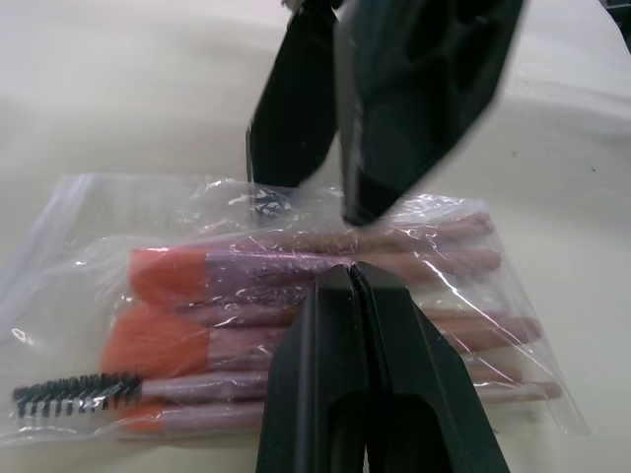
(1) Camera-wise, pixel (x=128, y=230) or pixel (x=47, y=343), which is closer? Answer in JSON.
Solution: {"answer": "pixel (x=47, y=343)"}
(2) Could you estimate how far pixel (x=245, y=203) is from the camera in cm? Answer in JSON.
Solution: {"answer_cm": 12.0}
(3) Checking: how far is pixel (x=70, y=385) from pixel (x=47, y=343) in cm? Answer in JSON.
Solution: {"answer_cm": 1.5}
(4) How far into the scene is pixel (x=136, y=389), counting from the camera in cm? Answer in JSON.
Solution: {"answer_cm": 8.2}
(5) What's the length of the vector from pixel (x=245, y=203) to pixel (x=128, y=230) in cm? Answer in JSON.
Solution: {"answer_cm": 3.7}
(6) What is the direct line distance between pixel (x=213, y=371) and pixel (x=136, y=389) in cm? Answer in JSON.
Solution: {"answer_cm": 1.6}
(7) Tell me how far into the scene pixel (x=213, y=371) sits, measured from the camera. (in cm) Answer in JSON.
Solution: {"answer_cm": 8.6}
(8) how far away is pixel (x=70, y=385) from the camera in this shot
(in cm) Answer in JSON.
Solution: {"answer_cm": 8.7}
